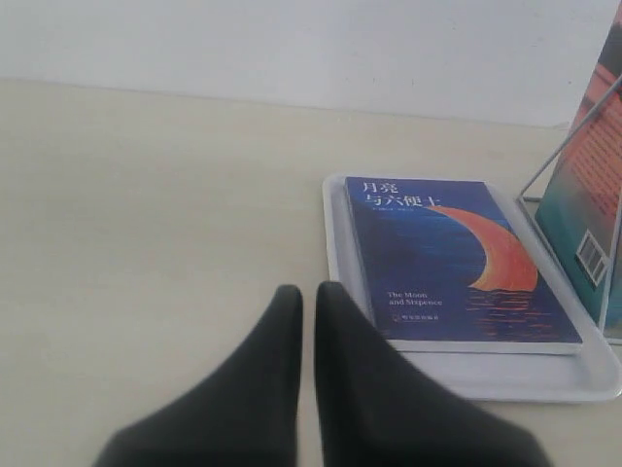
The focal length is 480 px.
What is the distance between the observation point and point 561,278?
408 millimetres

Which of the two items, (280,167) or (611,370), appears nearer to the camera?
(611,370)

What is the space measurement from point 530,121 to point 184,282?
0.54m

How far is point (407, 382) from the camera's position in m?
0.07

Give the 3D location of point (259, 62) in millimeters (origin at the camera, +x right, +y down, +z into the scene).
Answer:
(-67, -199, 643)

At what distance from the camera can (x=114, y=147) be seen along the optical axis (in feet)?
1.76

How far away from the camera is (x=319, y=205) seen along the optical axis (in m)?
0.47

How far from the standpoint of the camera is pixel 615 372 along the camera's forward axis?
1.090 ft

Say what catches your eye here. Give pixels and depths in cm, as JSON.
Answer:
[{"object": "tray", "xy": [505, 376], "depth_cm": 32.3}, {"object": "blue book", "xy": [453, 258], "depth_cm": 40.4}]

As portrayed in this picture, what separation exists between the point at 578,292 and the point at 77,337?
0.38m

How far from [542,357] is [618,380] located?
0.05 m

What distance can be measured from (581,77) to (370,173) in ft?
1.11

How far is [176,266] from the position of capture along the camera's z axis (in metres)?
0.39

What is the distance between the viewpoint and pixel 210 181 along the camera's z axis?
496 mm

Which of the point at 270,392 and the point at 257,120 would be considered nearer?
the point at 270,392

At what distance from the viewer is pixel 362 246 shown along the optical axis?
410mm

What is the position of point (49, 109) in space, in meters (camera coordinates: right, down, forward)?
(-0.325, -0.128, 0.604)

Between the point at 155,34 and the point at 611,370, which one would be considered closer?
the point at 611,370
